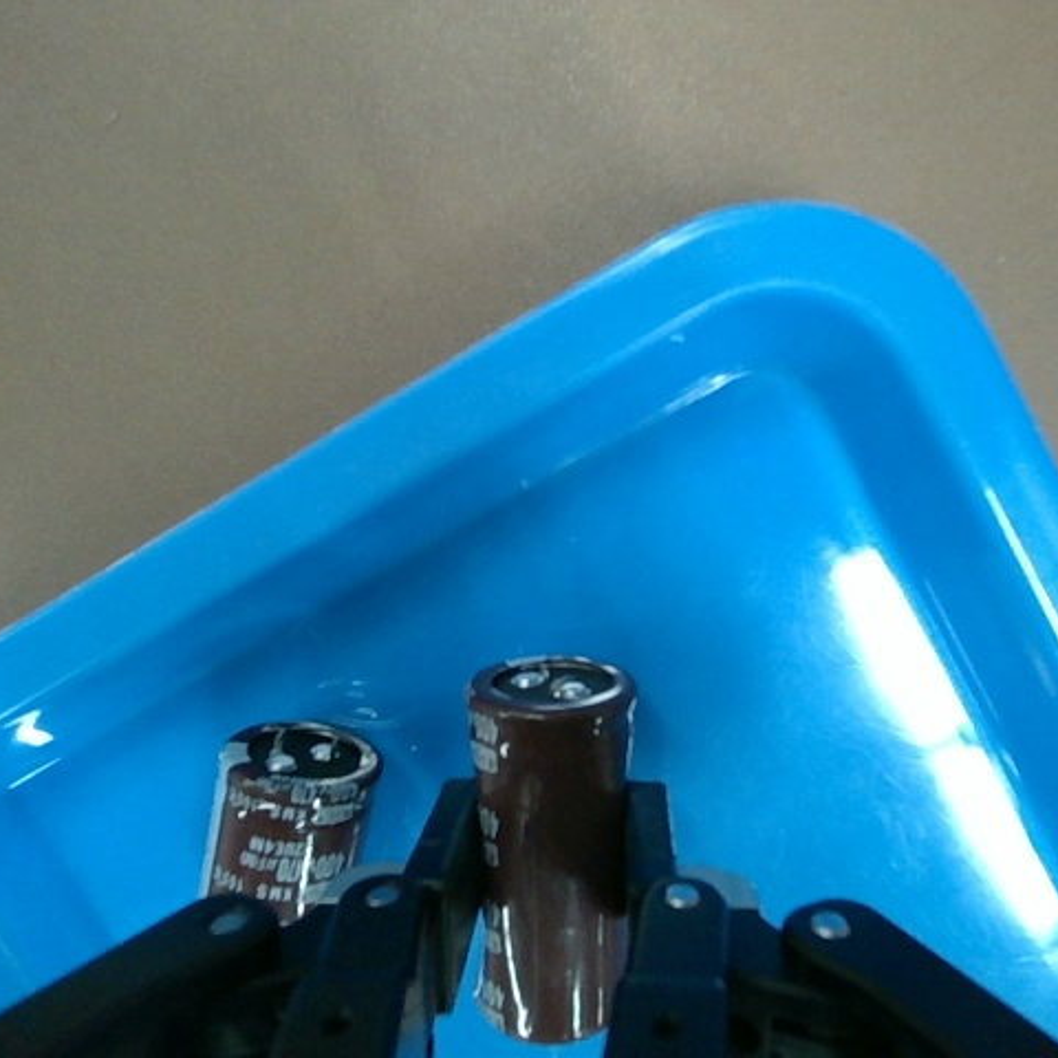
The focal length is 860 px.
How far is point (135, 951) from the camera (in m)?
0.106
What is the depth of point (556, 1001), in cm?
14.3
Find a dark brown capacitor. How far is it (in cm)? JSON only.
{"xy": [294, 781], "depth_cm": 15.4}
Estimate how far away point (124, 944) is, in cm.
10.7
